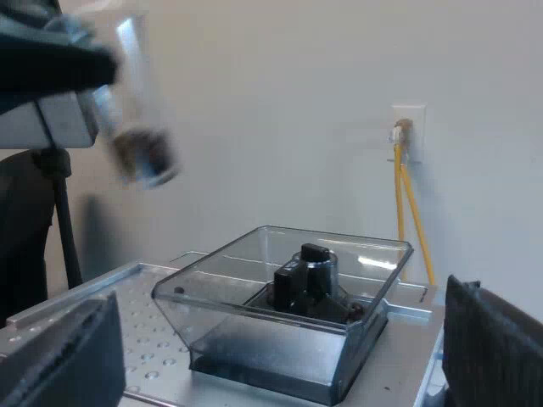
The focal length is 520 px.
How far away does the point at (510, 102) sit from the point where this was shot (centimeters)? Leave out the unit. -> 106.1
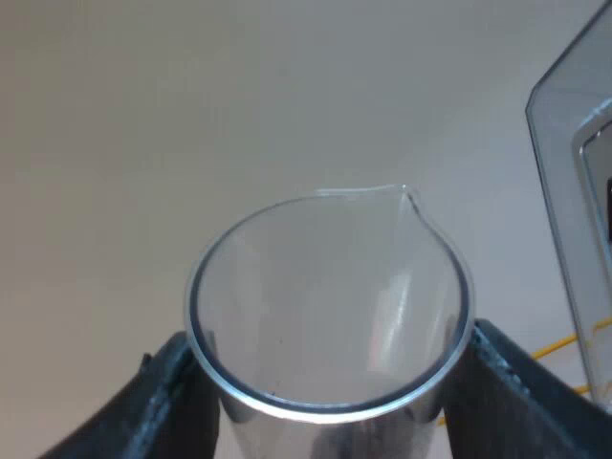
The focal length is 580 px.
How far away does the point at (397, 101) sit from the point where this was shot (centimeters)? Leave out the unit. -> 61.5
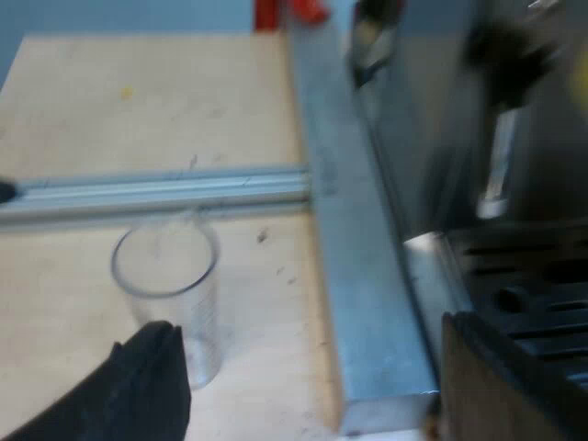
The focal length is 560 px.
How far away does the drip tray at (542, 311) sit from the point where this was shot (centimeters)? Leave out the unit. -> 33.6
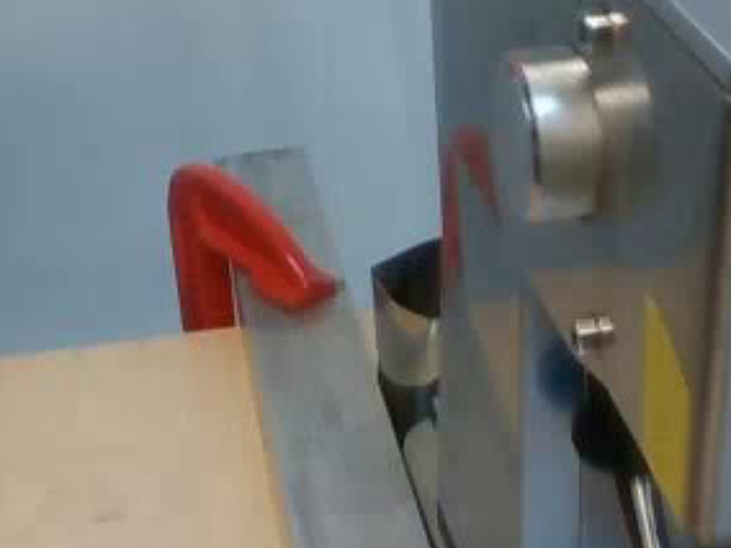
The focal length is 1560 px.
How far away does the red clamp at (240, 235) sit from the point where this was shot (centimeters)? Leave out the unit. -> 72.7
